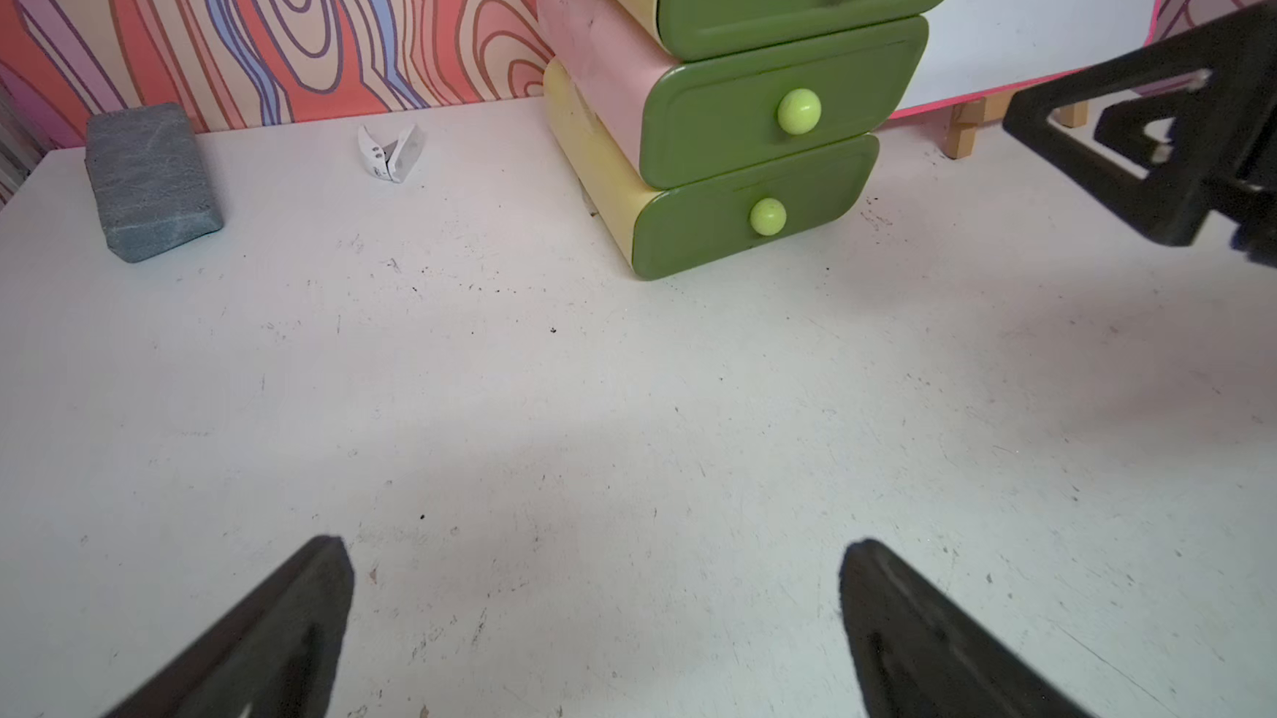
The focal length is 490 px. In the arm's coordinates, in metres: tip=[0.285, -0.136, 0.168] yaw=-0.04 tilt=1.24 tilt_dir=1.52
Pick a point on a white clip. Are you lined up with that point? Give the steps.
White clip: pixel (392, 161)
Spot straight below the gripper: (598, 691)
Error right in the picture ≈ -0.174 m
Error up in the picture ≈ 0.327 m
Picture right, in the arm's axes = (cos(yaw), sin(yaw)) = (cos(-0.04), sin(-0.04)) = (0.999, -0.040)
Picture up, in the arm's axes = (-sin(yaw), cos(yaw)) = (0.040, 0.999)
Move = error right × picture right + error up × picture up = -0.174 × (0.999, -0.040) + 0.327 × (0.040, 0.999) = (-0.161, 0.334) m
Target = tip + move = (0.285, -0.136) + (-0.161, 0.334) = (0.124, 0.198) m
Length of the move = √((-0.161)² + 0.334²) = 0.371 m
Lined up (within 0.02 m)? 0.371 ≥ 0.02, so no
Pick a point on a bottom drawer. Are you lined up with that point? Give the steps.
Bottom drawer: pixel (674, 228)
Spot straight below the gripper: (598, 691)
Error right in the picture ≈ 0.048 m
Error up in the picture ≈ 0.218 m
Picture right, in the arm's axes = (cos(yaw), sin(yaw)) = (cos(-0.04), sin(-0.04)) = (0.999, -0.040)
Picture up, in the arm's axes = (-sin(yaw), cos(yaw)) = (0.040, 0.999)
Move = error right × picture right + error up × picture up = 0.048 × (0.999, -0.040) + 0.218 × (0.040, 0.999) = (0.057, 0.216) m
Target = tip + move = (0.285, -0.136) + (0.057, 0.216) = (0.342, 0.080) m
Length of the move = √(0.057² + 0.216²) = 0.223 m
Lined up (within 0.02 m)? 0.223 ≥ 0.02, so no
